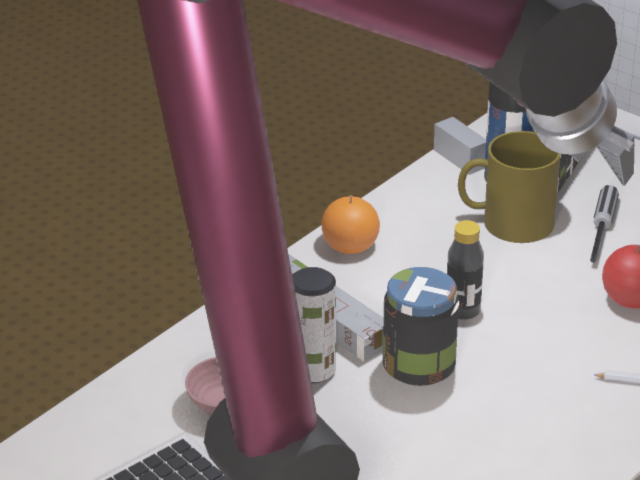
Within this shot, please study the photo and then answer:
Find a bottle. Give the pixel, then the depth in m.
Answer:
(467,267), 2.118 m

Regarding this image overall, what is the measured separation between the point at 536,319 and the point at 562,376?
0.359 ft

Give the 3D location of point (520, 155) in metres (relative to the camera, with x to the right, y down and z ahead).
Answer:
(0.260, -0.110, 2.319)

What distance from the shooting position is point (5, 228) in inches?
133.25

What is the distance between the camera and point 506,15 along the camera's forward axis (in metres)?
1.527

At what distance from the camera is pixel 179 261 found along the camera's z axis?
329.5 centimetres

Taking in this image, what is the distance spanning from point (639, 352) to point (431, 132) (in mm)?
1593

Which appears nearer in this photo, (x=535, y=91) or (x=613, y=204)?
(x=535, y=91)

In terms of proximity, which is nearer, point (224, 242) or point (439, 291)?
point (224, 242)

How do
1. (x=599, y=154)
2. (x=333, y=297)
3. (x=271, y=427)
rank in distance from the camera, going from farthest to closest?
1. (x=599, y=154)
2. (x=333, y=297)
3. (x=271, y=427)

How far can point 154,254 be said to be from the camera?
130.46 inches

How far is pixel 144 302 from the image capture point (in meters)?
3.195

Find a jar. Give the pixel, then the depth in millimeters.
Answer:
[420,326], 2005 millimeters

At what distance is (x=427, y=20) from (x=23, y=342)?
176.1cm

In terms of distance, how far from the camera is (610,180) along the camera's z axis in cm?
241.0

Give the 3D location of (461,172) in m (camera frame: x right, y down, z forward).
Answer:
(0.181, -0.086, 2.283)

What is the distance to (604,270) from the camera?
2165mm

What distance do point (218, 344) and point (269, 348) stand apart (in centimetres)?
4.9

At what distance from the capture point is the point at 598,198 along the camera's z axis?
234.7 centimetres
